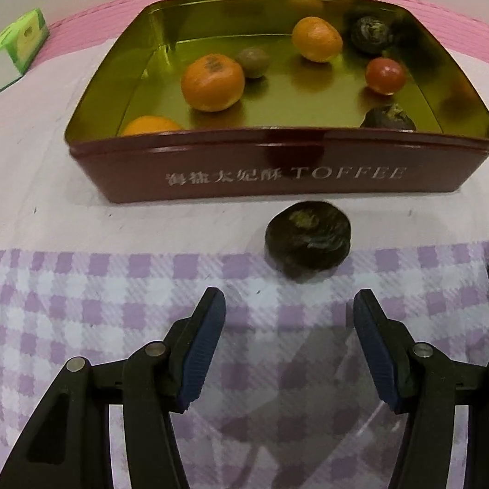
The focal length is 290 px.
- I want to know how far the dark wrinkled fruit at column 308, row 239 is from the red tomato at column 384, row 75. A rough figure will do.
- ~14 cm
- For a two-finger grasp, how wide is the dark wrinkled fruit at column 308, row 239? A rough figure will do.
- ~4 cm
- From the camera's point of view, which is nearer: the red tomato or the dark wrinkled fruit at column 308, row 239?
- The dark wrinkled fruit
